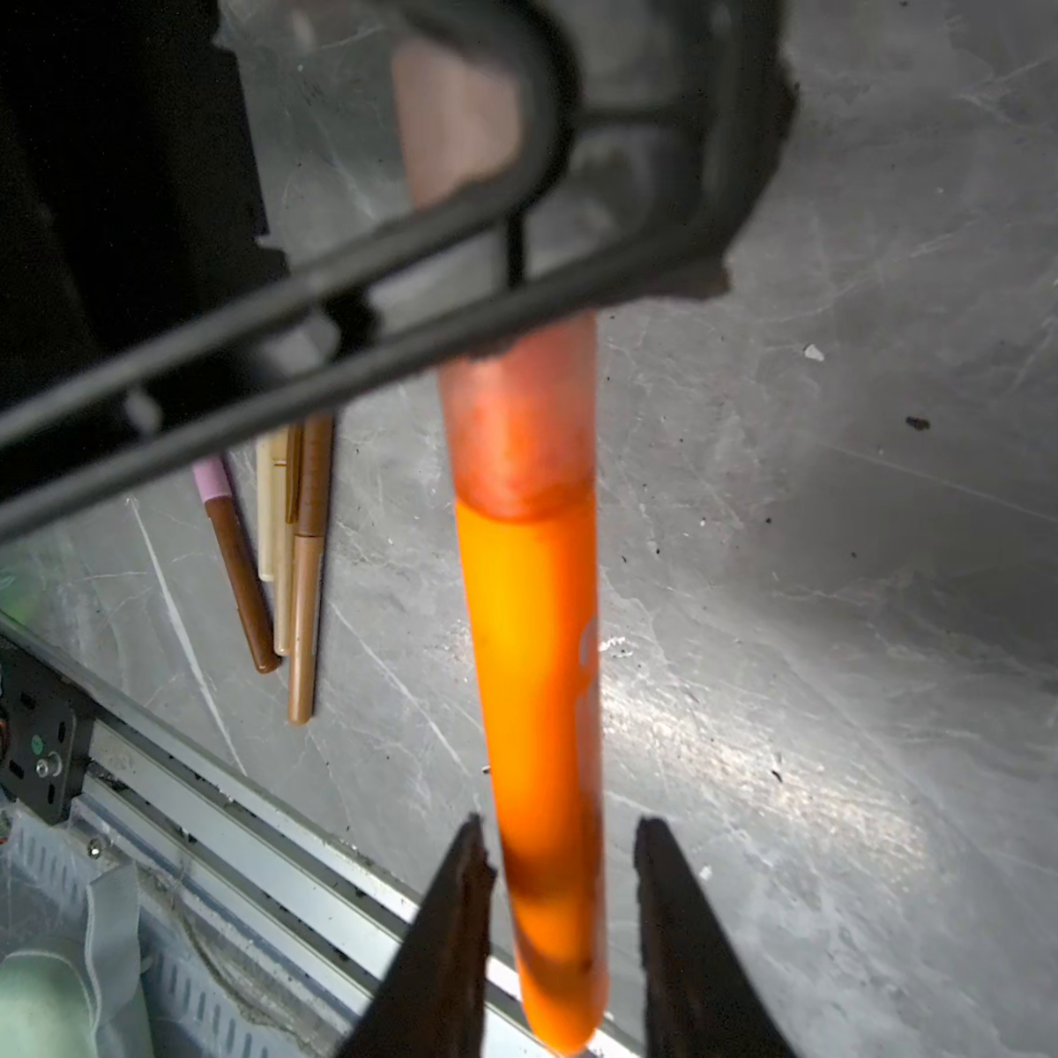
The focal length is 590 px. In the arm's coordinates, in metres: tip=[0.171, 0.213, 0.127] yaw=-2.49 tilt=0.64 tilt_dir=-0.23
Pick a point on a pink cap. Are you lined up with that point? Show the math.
Pink cap: at (210, 494)
Spot straight below the gripper: (550, 848)
Error right in the picture ≈ -0.224 m
Error up in the picture ≈ 0.061 m
Picture right, in the arm's axes = (cos(yaw), sin(yaw)) = (cos(-2.49), sin(-2.49)) = (-0.795, -0.606)
Picture up, in the arm's axes = (-sin(yaw), cos(yaw)) = (0.606, -0.795)
Move = error right · picture right + error up · picture up = -0.224 · (-0.795, -0.606) + 0.061 · (0.606, -0.795) = (0.215, 0.087) m
Target = tip + move = (0.171, 0.213) + (0.215, 0.087) = (0.386, 0.300) m
Length of the move = √(0.215² + 0.087²) = 0.232 m
Lined up (within 0.02 m)? 0.232 ≥ 0.02, so no
